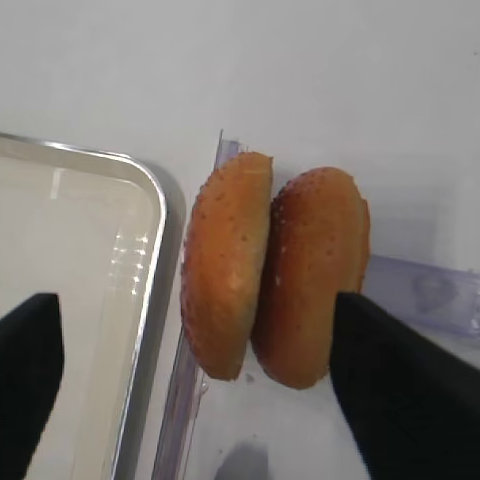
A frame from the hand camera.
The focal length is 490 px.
remaining stroke from the jaw tips to the domed golden-brown speckled top bun @ (227, 234): 1.9 inches
L/R of the domed golden-brown speckled top bun @ (227, 234) w.r.t. gripper: right
